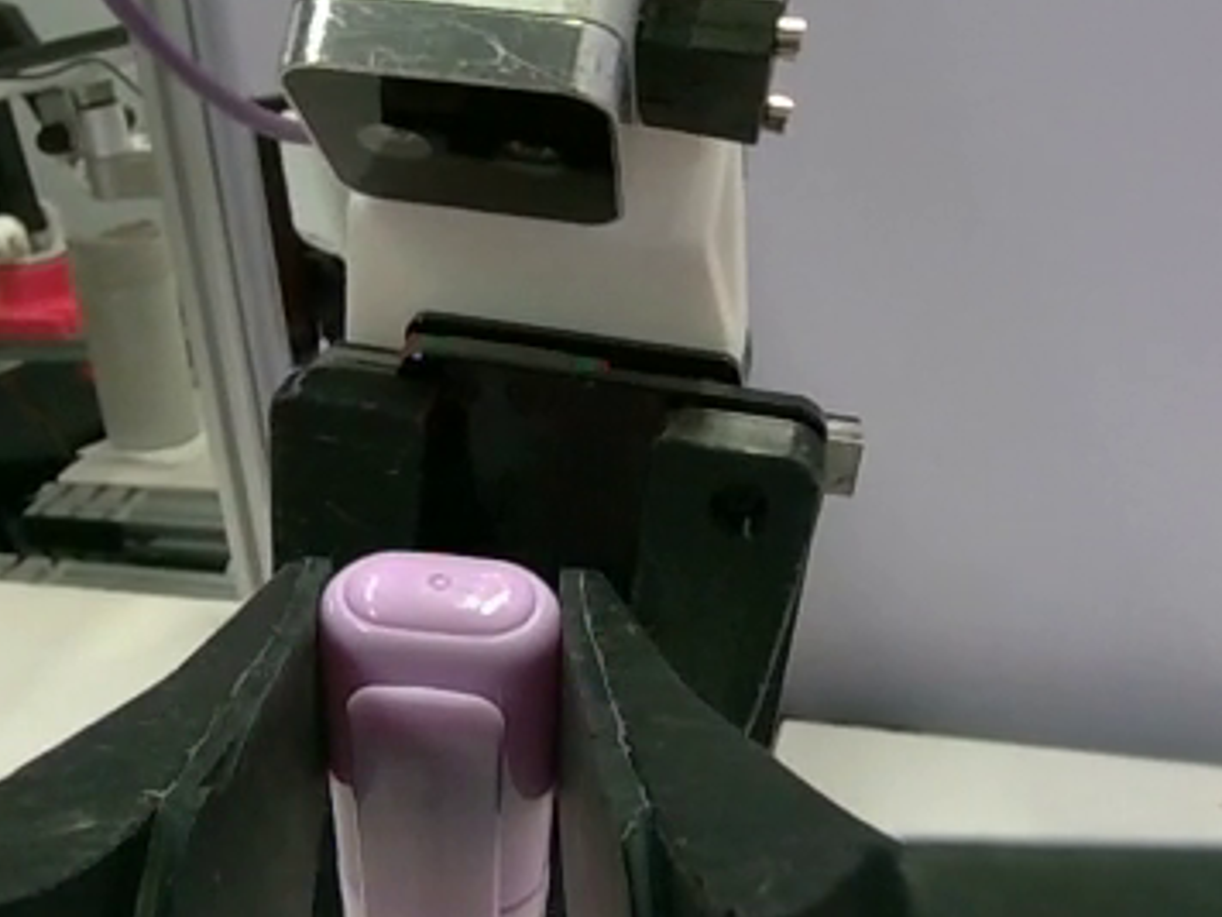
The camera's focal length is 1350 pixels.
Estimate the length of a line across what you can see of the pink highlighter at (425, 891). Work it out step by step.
Physical size ≈ 2.0 cm
Edges: (344, 891), (544, 891)
Size in the image = 544 - 344 = 200 px
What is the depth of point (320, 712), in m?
0.122
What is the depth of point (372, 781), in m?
0.123
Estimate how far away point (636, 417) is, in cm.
18.4
